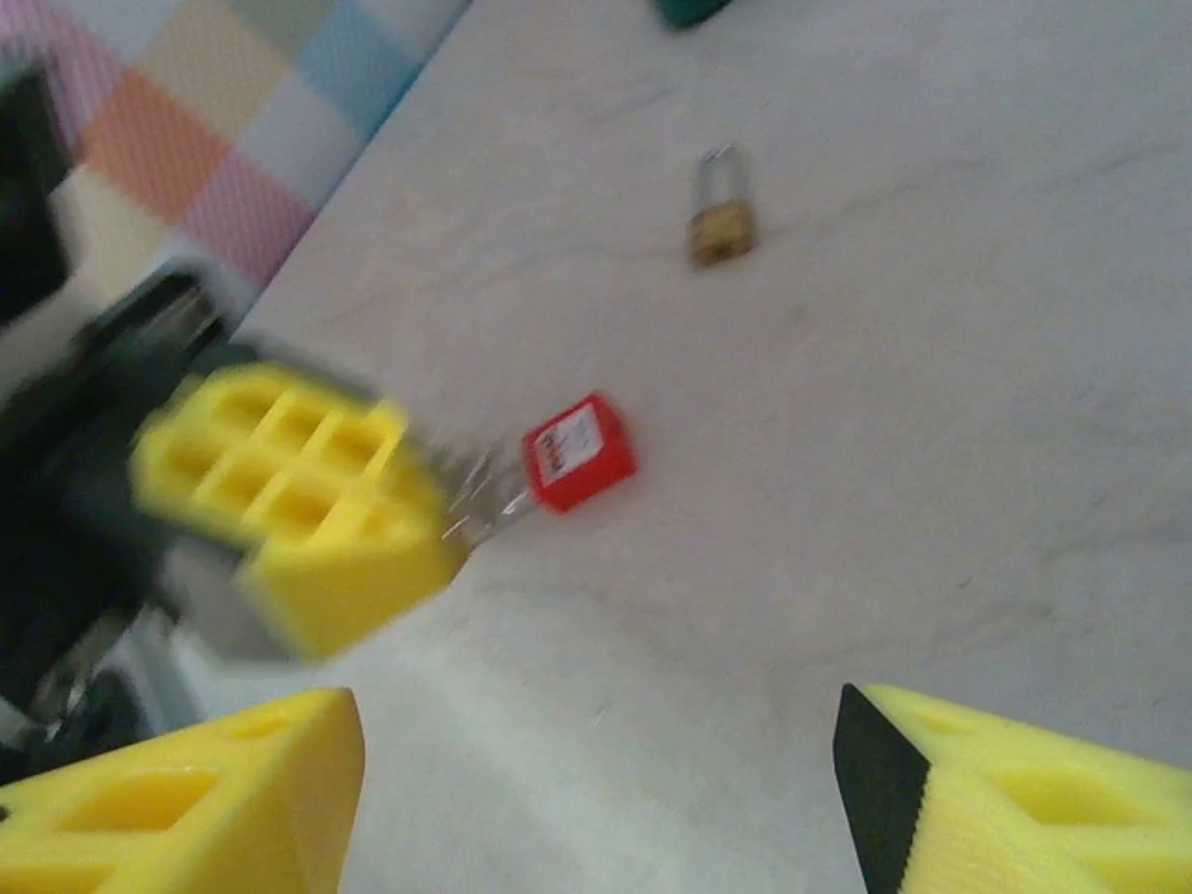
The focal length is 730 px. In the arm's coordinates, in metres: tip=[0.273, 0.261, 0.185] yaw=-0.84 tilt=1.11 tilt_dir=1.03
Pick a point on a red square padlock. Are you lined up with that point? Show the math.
Red square padlock: at (580, 451)
Going straight down, the gripper lands at: (893, 829)
Error right in the picture ≈ -0.096 m
Error up in the picture ≈ 0.153 m
Picture right, in the arm's axes = (cos(yaw), sin(yaw)) = (cos(-0.84), sin(-0.84)) = (0.667, -0.745)
Picture up, in the arm's axes = (-sin(yaw), cos(yaw)) = (0.745, 0.667)
Move = error right * picture right + error up * picture up = -0.096 * (0.667, -0.745) + 0.153 * (0.745, 0.667) = (0.050, 0.174) m
New position = tip + move = (0.273, 0.261) + (0.050, 0.174) = (0.323, 0.435) m
Length of the move = sqrt(0.050^2 + 0.174^2) = 0.181 m
Lined up (within 0.02 m)? 0.181 >= 0.02, so no
